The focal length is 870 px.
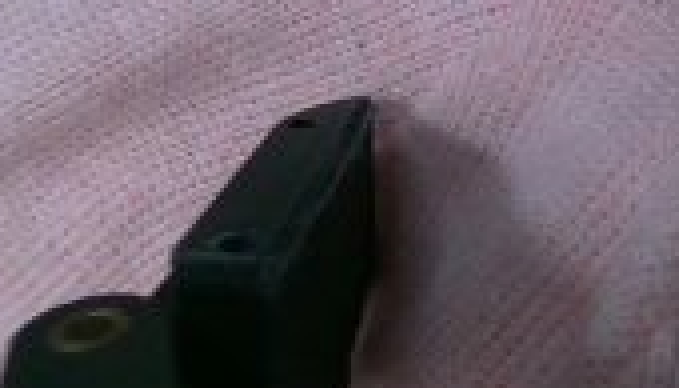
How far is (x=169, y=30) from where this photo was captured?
103 millimetres

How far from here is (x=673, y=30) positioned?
0.079m

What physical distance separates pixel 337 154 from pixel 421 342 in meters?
0.019

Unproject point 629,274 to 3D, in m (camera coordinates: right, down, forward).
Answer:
(0.023, 0.006, 0.066)

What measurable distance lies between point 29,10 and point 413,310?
2.34 inches

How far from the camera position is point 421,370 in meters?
0.081

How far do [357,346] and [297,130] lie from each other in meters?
0.022

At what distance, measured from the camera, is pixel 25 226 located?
10.1 cm

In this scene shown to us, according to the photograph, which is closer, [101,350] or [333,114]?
[101,350]

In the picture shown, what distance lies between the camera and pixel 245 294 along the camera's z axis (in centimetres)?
6.5

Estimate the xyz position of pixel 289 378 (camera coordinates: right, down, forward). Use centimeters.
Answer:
(-0.3, 1.4, 6.9)

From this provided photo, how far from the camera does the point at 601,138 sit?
71mm

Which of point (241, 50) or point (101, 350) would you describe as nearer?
point (101, 350)

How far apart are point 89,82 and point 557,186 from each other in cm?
5.8

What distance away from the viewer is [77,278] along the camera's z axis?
101 mm

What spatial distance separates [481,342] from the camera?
3.02 inches

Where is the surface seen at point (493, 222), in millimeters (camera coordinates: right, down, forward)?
(14, 3, 78)

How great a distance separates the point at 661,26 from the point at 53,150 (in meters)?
0.063

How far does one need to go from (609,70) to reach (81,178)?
2.24 inches

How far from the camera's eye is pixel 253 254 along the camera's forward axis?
67 mm
